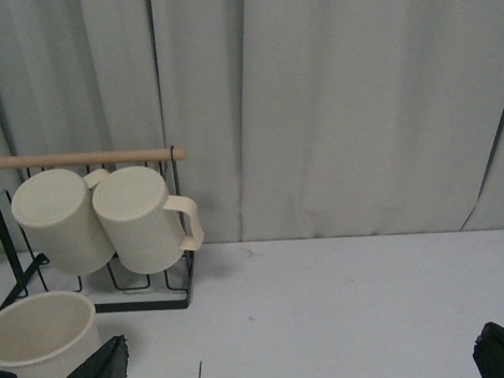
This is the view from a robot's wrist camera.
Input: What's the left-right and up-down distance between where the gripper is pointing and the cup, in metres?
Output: left by 0.214 / down by 0.216
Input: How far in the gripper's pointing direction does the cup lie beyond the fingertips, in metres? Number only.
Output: 0.229
